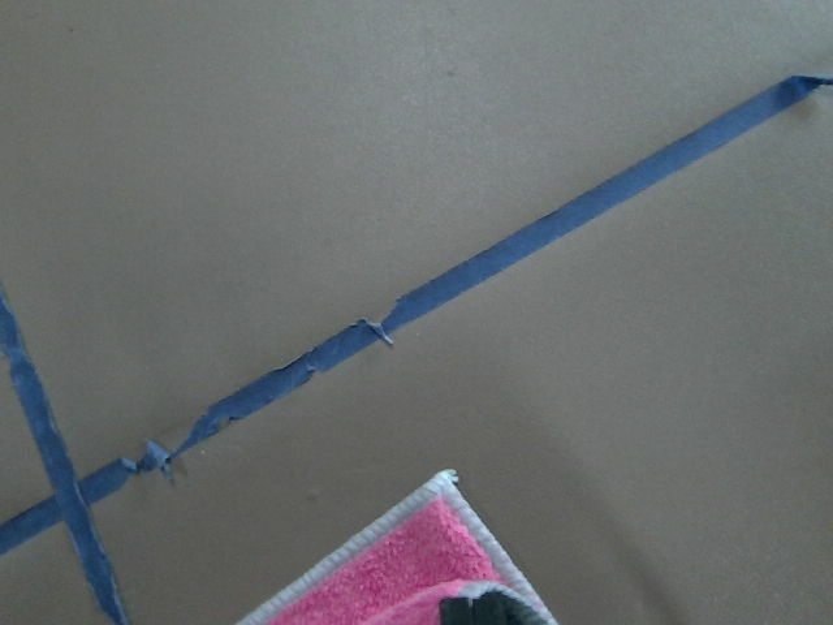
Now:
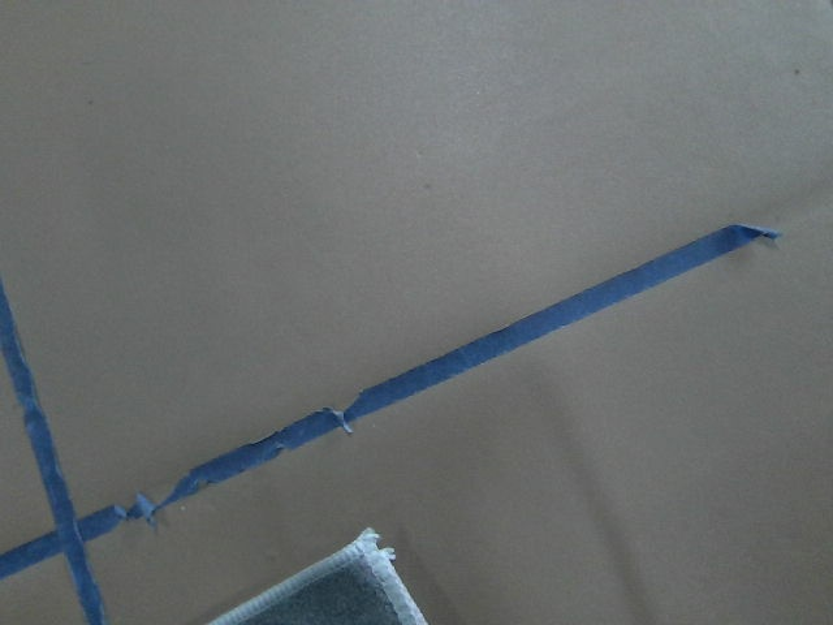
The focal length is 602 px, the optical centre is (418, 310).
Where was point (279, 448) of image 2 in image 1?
[310, 371]
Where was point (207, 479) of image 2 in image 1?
[229, 416]
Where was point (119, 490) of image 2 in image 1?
[125, 441]
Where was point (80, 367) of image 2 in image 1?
[73, 309]
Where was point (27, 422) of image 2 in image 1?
[15, 376]
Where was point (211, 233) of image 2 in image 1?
[214, 149]
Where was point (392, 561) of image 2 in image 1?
[457, 485]
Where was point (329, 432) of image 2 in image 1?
[367, 347]
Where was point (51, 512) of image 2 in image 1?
[47, 475]
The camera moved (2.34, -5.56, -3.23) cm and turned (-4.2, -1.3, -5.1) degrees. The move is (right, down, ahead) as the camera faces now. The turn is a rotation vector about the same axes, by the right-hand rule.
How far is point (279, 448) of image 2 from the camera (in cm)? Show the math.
Match in image 1: (310, 371)
Lens distortion: small
Without the rotation = (310, 371) rotated by (4.2, 1.3, 5.1) degrees = (321, 317)
Disparity in y = 317 - 448 = -131 px
Pixels from centre = 317 - 310 = 7 px
Depth = (focal length × move down - pixels from centre × move ahead) / disparity = (602 × (-5.56) - 7 × (-3.23)) / (-131) = (-3347.12 - (-22.61)) / (-131) = -3324.51 / (-131) = 25.4 cm
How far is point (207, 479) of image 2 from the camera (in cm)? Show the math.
Match in image 1: (229, 416)
Lens distortion: small
Without the rotation = (229, 416) rotated by (4.2, 1.3, 5.1) degrees = (239, 354)
Disparity in y = 354 - 479 = -125 px
Pixels from centre = 354 - 310 = 44 px
Depth = (focal length × move down - pixels from centre × move ahead) / disparity = (602 × (-5.56) - 44 × (-3.23)) / (-125) = (-3347.12 - (-142.12)) / (-125) = -3205 / (-125) = 25.6 cm
